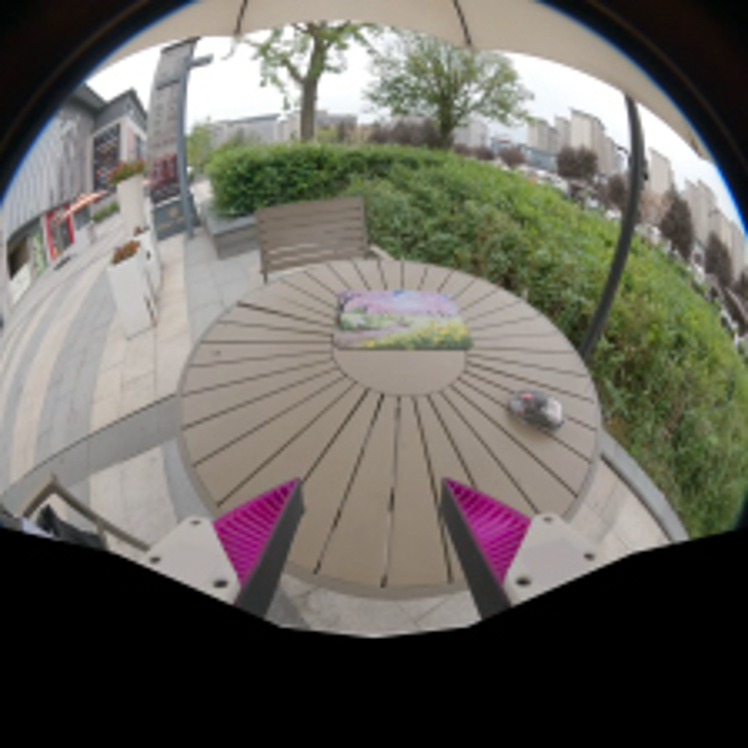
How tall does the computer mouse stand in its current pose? It stands 3.6 cm high.
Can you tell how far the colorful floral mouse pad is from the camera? It's 61.2 cm away.
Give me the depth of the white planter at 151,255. Approximately 221.8 cm.
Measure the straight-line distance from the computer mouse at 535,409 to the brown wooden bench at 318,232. Approximately 115.4 cm.
